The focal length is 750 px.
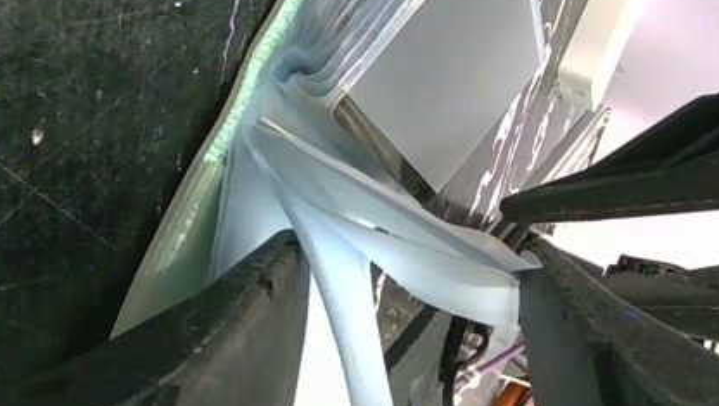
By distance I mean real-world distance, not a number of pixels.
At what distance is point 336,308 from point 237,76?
0.056 meters

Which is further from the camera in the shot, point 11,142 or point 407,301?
point 407,301

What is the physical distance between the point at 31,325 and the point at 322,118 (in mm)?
59

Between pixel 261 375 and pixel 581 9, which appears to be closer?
pixel 261 375

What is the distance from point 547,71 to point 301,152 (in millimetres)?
286

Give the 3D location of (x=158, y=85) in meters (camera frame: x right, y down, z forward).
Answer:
(-0.030, -0.018, 0.115)

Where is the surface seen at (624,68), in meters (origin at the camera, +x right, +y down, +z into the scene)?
(0.263, -0.133, 0.713)

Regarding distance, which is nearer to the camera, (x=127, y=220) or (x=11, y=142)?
(x=11, y=142)

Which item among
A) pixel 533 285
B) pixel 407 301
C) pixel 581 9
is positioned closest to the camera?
pixel 533 285

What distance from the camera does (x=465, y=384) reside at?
1.849 ft

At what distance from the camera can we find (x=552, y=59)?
1.295 feet

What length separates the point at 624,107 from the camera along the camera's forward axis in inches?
28.75

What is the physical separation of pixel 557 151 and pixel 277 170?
44.9 cm

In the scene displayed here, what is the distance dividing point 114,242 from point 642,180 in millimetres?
118

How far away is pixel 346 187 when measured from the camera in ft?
0.464

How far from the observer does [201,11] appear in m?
0.117

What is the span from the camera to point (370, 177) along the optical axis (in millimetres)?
159

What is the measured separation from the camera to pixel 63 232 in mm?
111

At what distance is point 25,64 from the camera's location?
0.303 feet

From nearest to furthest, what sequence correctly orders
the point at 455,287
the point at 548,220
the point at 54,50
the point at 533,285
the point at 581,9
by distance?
the point at 54,50, the point at 533,285, the point at 455,287, the point at 548,220, the point at 581,9

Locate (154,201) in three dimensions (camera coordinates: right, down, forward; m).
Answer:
(-0.034, 0.000, 0.128)

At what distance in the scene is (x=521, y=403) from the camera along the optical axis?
86.2 centimetres
